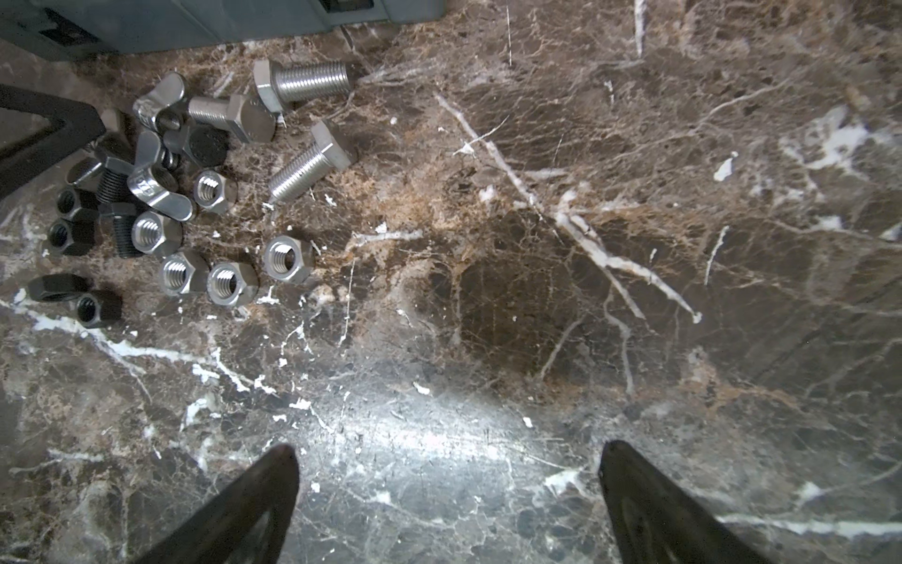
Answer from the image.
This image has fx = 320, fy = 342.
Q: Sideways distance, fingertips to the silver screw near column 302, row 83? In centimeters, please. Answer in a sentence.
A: To line the gripper up with the silver screw near column 302, row 83, it needs to move 8.4 centimeters to the left.
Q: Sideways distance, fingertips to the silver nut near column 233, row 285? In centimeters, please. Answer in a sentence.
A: To line the gripper up with the silver nut near column 233, row 285, it needs to move 13.7 centimeters to the left.
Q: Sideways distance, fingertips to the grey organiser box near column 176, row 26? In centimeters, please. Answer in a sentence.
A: To line the gripper up with the grey organiser box near column 176, row 26, it needs to move 16.5 centimeters to the left.
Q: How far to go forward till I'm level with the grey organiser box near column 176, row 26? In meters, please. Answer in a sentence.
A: To be level with the grey organiser box near column 176, row 26, the gripper must still advance 0.168 meters.
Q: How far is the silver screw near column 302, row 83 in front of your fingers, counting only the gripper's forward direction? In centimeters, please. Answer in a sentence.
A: Depth-wise, along the approach, the silver screw near column 302, row 83 lies in front of the fingers by 14.1 centimeters.
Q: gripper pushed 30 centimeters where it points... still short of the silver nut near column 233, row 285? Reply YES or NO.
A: NO.
